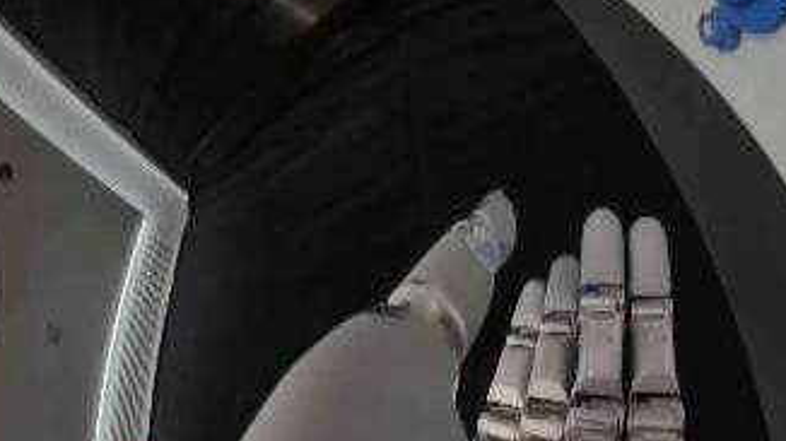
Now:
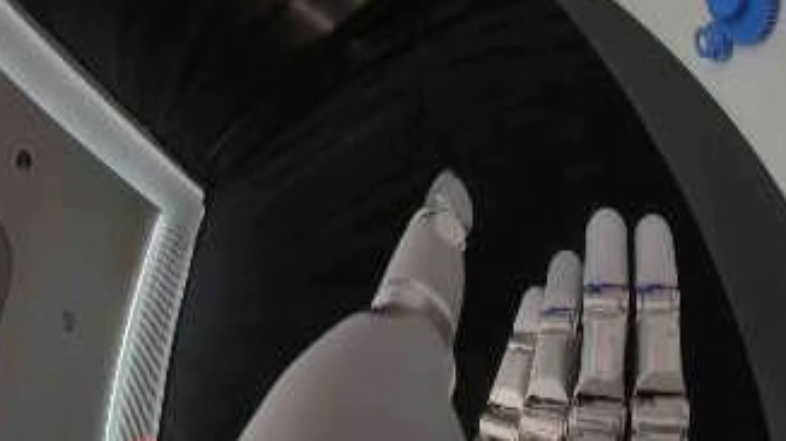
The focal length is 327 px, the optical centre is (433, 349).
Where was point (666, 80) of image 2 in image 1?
[664, 73]
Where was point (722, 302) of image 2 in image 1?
[717, 300]
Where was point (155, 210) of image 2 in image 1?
[138, 215]
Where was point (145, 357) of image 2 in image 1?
[133, 365]
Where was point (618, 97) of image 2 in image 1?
[608, 88]
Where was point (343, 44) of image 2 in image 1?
[325, 39]
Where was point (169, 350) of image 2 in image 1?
[157, 357]
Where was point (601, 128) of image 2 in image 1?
[591, 121]
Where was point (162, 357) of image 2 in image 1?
[150, 364]
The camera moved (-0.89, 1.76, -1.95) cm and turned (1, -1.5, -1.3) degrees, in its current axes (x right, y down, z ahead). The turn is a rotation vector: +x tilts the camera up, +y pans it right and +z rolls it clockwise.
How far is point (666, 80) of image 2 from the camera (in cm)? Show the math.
Match in image 1: (664, 73)
Lens distortion: too large to triangulate
Depth ≈ 20.7 cm
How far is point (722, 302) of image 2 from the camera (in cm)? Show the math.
Match in image 1: (717, 300)
Lens distortion: too large to triangulate
Depth ≈ 45.3 cm
